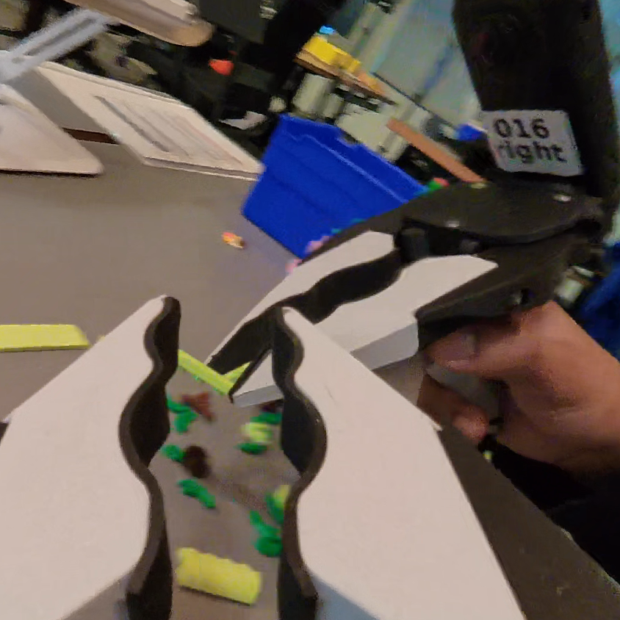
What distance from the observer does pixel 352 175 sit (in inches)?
22.55

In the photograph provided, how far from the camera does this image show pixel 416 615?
2.59 inches

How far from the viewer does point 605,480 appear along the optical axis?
11.22 inches

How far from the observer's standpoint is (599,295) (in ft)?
7.153

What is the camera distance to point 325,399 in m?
0.101

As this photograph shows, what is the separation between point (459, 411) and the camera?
0.850 ft

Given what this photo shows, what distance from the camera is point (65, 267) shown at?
0.347 metres

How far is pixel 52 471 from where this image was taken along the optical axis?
8.0 centimetres
